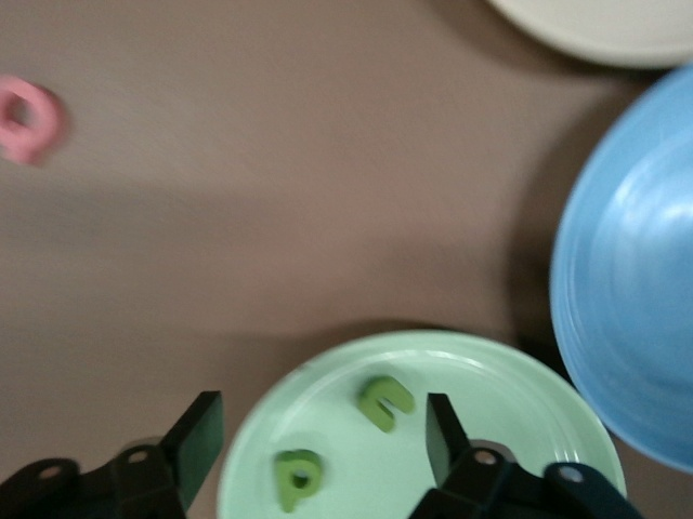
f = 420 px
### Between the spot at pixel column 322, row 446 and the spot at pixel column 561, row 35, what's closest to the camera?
the spot at pixel column 561, row 35

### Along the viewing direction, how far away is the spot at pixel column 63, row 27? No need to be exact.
199 mm

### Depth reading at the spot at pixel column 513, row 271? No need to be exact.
210 mm

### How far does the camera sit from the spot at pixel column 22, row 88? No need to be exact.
196 mm

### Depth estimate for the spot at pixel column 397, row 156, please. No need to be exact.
203 mm

